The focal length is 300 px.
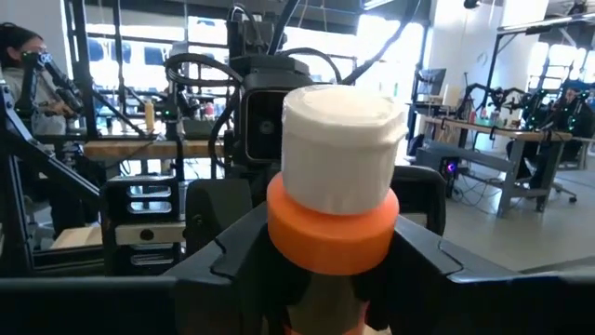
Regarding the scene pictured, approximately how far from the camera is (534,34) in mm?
3530

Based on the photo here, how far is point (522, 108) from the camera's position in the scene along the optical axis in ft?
10.772

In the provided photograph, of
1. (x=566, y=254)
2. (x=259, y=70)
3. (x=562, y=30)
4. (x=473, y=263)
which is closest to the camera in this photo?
(x=473, y=263)

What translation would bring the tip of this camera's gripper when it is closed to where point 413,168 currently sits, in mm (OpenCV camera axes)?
(57, -16, 66)

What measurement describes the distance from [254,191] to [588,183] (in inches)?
217.20

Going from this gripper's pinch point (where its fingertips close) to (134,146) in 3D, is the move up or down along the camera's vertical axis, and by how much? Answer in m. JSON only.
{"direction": "up", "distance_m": 0.100}

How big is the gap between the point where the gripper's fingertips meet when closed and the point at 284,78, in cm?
10.3

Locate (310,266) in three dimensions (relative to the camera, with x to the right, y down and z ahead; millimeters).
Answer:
(3, 25, 74)

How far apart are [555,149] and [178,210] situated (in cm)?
390.2

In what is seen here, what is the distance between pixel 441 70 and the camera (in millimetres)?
4077

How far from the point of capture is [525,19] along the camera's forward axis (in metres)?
3.704

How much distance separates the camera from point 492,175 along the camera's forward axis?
3335mm

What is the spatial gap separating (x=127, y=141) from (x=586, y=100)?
4132 mm

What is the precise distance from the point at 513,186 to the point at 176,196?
359.2cm

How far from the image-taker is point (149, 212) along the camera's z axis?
0.159 m

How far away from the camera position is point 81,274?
0.474 meters

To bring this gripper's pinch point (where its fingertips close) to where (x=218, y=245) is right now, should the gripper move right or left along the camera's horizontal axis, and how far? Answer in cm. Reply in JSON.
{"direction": "left", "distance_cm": 2.9}

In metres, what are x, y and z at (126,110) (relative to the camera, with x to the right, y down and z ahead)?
(-1.259, -0.402, 2.240)

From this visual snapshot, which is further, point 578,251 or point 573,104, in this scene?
point 573,104

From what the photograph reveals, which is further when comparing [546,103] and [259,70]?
[546,103]

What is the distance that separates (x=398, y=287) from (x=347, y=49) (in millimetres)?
4912

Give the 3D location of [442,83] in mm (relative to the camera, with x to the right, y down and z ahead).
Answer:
(1991, -1103, 4102)

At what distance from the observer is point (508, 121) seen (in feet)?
10.837

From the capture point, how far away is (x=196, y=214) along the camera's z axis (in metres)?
0.141

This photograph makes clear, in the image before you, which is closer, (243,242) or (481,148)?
(243,242)

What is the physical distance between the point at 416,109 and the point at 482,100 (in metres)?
0.845

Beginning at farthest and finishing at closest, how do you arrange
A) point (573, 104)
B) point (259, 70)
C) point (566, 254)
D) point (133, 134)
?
point (573, 104), point (566, 254), point (133, 134), point (259, 70)
